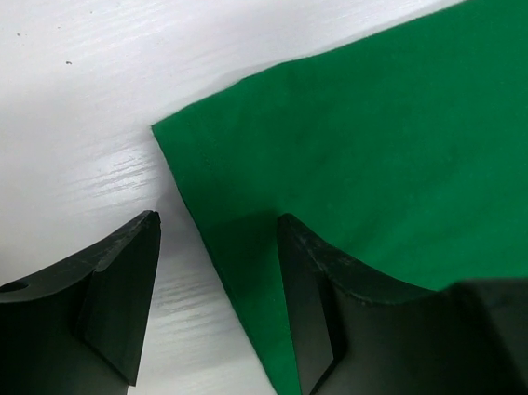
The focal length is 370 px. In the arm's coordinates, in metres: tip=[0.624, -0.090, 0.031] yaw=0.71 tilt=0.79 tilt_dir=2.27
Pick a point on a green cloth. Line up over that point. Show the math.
Green cloth: at (388, 138)
Spot straight below the gripper: (218, 213)
Gap right in the image ≈ 0.071 m
Gap up in the image ≈ 0.032 m
Image right, in the arm's axes = (cos(yaw), sin(yaw)) = (cos(0.71), sin(0.71)) = (0.758, 0.652)
Image up, in the arm's axes = (-sin(yaw), cos(yaw)) = (-0.652, 0.758)
Move = gap right × image right + gap up × image up = 0.071 × (0.758, 0.652) + 0.032 × (-0.652, 0.758) = (0.033, 0.071) m
New position = tip + move = (0.624, -0.090) + (0.033, 0.071) = (0.657, -0.019) m
Distance to move = √(0.033² + 0.071²) = 0.078 m
Lined up before moving (within 0.02 m)? 0.078 ≥ 0.02, so no
